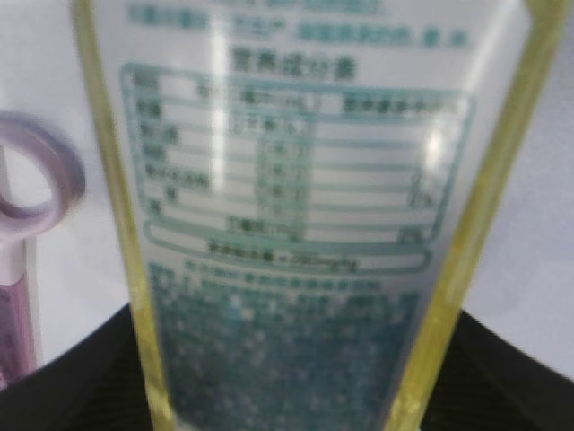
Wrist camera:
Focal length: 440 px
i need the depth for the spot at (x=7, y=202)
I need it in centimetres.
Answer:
12.8
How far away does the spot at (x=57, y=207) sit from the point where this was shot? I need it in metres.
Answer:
0.130
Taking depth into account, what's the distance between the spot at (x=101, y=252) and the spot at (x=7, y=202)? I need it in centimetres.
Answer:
3.0
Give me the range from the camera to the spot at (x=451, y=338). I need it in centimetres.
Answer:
8.7
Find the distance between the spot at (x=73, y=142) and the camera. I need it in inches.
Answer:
4.7
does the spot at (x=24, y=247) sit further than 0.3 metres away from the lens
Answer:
no
